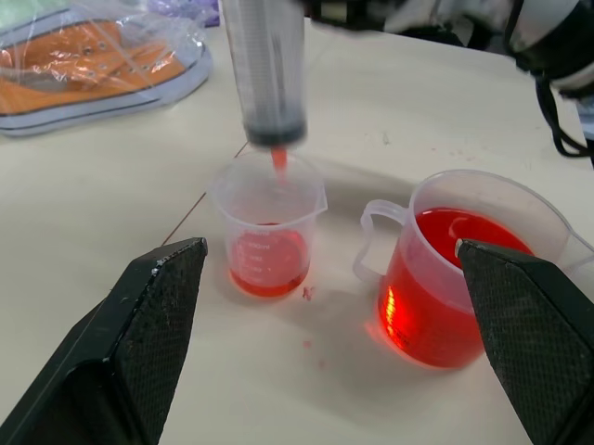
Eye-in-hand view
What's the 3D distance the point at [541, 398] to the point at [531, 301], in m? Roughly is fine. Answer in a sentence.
A straight line from the point at [541, 398] to the point at [531, 301] would be 0.02 metres long.
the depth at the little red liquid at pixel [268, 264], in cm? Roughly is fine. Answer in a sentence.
From where the picture was taken, the little red liquid at pixel [268, 264] is about 27 centimetres away.
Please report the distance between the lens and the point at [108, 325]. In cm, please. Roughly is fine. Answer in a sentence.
In this image, the depth of the point at [108, 325] is roughly 6 centimetres.
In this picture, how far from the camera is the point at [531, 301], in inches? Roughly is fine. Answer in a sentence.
In camera coordinates, the point at [531, 301] has a depth of 3 inches.
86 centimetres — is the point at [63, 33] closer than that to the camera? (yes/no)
yes
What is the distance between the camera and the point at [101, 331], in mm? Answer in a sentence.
Seen from the camera, the point at [101, 331] lies at a depth of 60 millimetres.
